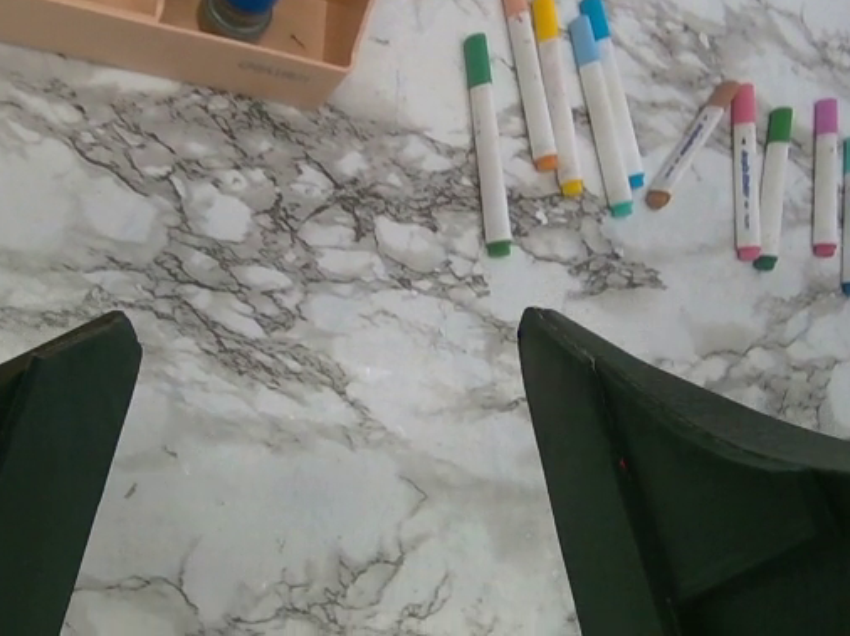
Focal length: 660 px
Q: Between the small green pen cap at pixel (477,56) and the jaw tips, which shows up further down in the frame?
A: In the frame, the jaw tips appear further down.
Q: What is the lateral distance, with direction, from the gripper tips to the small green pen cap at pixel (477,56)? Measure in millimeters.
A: Estimate: 74 mm right.
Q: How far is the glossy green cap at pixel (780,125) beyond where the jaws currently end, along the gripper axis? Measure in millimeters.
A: 262 mm or so.
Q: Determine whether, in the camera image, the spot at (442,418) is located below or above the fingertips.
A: The spot at (442,418) appears below the fingertips in the camera image.
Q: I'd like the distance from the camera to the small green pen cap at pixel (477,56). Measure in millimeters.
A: Estimated at 356 mm.
